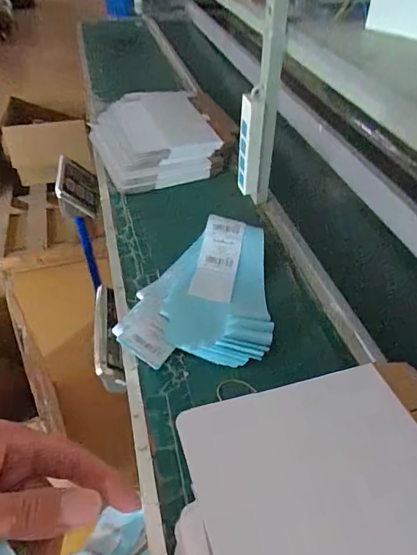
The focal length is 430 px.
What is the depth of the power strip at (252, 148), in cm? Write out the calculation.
Edges: (254, 87), (246, 196)
Actual span ≈ 25.8 cm
Span in pixels = √((254 - 246)² + (196 - 87)²) = 109 px
Distance from the camera = focal length × actual span / span in pixels = 430 × 25.8 / 109 = 101.8 cm
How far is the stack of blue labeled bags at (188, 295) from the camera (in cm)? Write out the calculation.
Edges: (113, 328), (274, 328)
Actual span ≈ 30.9 cm
Span in pixels = 274 - 113 = 161 px
Distance from the camera = focal length × actual span / span in pixels = 430 × 30.9 / 161 = 82.5 cm
